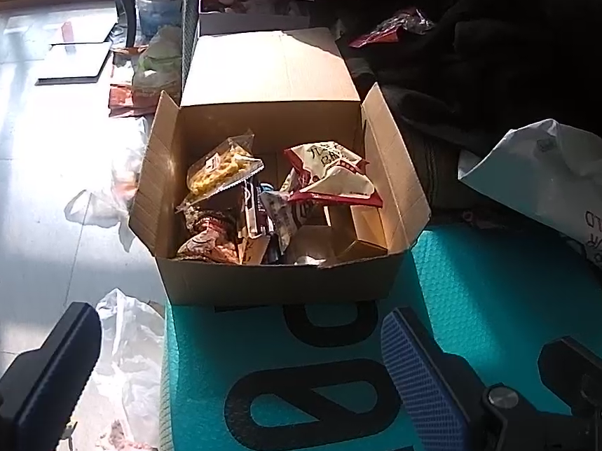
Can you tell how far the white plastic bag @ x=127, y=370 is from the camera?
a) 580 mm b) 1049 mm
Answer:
a
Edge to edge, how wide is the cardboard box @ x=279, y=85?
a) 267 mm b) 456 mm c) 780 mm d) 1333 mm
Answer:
a
